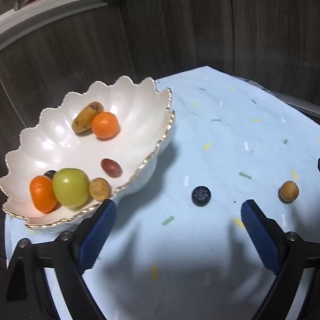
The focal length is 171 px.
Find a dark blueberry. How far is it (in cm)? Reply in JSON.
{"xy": [201, 196], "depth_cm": 17.2}
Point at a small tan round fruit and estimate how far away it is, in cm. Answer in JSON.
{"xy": [289, 192], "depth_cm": 14.9}
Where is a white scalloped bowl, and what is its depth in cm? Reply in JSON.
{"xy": [135, 98], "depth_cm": 27.6}
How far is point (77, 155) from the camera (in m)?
0.247
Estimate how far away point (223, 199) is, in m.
0.175
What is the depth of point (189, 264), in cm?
13.3
